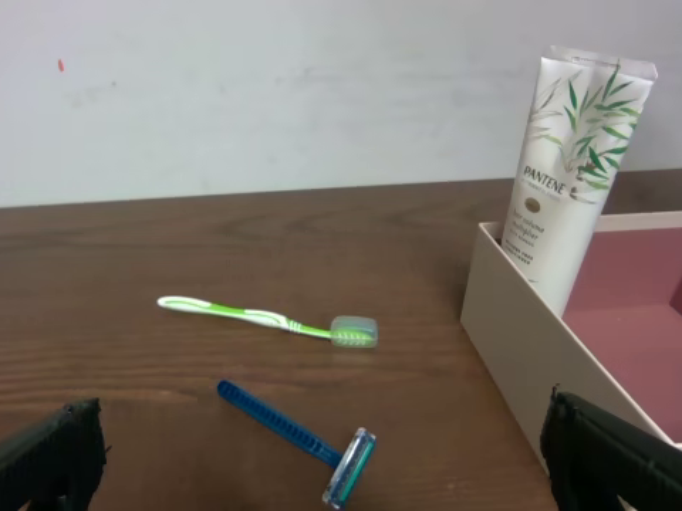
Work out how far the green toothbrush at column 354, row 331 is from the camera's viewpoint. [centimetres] about 35.5 cm
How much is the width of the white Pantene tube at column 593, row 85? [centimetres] about 5.5 cm
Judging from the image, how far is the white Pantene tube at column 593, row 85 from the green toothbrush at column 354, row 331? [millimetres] about 221 mm
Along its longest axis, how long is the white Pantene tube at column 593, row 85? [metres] about 0.130 m
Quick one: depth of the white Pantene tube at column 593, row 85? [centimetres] about 25.4 cm
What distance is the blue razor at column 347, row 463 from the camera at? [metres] about 0.258 m
